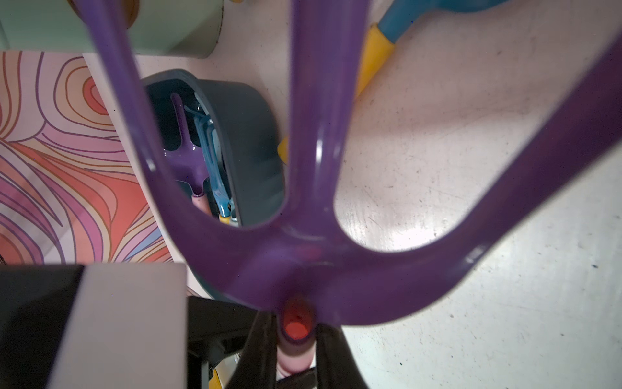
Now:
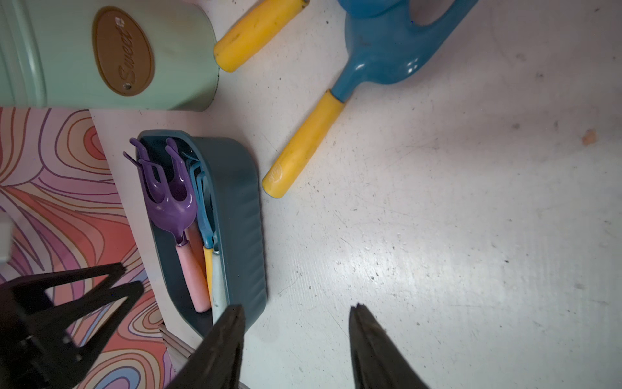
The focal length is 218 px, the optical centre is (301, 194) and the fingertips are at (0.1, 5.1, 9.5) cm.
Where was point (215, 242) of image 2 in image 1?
[232, 208]
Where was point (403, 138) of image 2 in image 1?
[475, 97]
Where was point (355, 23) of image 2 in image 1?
out of view
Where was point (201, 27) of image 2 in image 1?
out of view
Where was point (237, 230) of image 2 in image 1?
[253, 197]
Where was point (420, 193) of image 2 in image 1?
[484, 172]
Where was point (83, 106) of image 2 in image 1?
[70, 51]
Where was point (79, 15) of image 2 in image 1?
out of view
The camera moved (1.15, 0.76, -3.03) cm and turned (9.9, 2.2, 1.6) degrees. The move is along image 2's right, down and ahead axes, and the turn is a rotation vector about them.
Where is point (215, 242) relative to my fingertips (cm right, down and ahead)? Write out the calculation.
In image 1: (232, 208)
Lens distortion: small, but non-square pixels can throw off triangulation
Estimated depth ≈ 26.6 cm
Right of the camera ≈ -10.4 cm
Down from the camera ≈ 5.5 cm
Offset = (right, down, depth) − fingertips = (-10.4, 5.5, 26.6) − (0.1, 5.1, 9.5) = (-10.5, 0.4, 17.1) cm
Would the fingertips close on that exact spot? no
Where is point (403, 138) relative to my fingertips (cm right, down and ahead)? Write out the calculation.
In image 1: (475, 97)
Lens distortion: small
Corrected for the turn = (475, 97) rotated by (-9.9, -2.2, -1.6) degrees = (450, 137)
Disparity in x = 450 − 403 = 47 px
Pixels from centre = 450 − 301 = 149 px
Depth = (focal length × move right − pixels from centre × move ahead) ÷ disparity = (218 × 1.15 − 149 × (-3.03)) ÷ 47 = (250.7 − (-451.47)) ÷ 47 = 702.17 ÷ 47 = 14.9 cm
Right of the camera ≈ 7.0 cm
Down from the camera ≈ -3.5 cm
Offset = (right, down, depth) − fingertips = (7.0, -3.5, 14.9) − (0.1, 5.1, 9.5) = (6.9, -8.6, 5.4) cm
Would the fingertips close on that exact spot? no
